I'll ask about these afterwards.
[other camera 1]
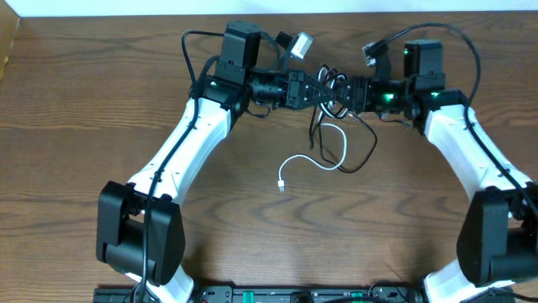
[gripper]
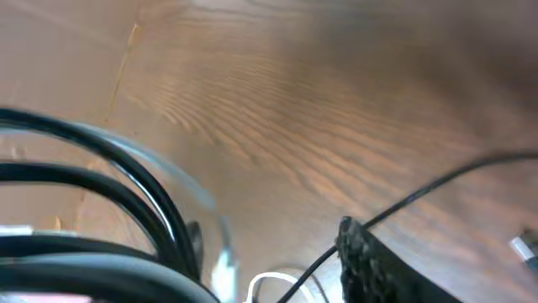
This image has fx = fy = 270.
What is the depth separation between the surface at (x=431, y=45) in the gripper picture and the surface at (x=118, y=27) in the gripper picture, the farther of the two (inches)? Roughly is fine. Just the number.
22

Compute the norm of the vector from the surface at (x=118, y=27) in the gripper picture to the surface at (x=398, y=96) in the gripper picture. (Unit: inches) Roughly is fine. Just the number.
33

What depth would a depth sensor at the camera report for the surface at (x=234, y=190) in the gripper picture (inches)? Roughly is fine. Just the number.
14

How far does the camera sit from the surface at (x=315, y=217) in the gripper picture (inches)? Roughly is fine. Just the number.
11

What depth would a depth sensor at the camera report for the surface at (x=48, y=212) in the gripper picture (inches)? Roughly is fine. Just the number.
32

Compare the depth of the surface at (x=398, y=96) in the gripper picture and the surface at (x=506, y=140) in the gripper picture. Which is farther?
surface at (x=398, y=96) in the gripper picture

